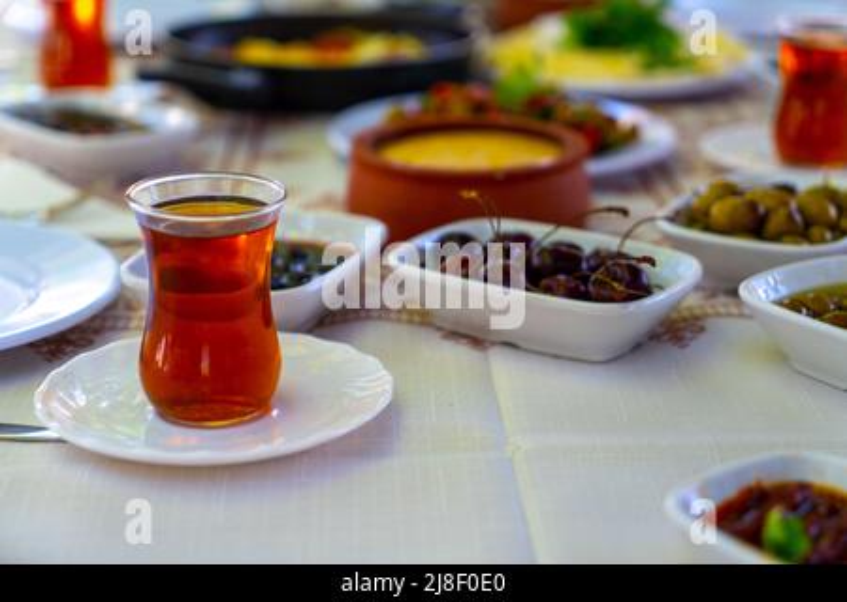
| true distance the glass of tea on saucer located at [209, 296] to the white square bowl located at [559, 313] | 15.8 cm |
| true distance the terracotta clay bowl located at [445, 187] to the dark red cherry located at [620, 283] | 14.8 cm |
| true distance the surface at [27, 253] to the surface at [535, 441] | 28.3 cm |
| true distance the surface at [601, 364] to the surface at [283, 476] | 16.4 cm |
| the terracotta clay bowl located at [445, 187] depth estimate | 96.1 cm |
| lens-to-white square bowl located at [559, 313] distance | 83.6 cm |
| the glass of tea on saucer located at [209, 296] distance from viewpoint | 76.3 cm |
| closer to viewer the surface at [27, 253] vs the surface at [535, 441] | the surface at [535, 441] |
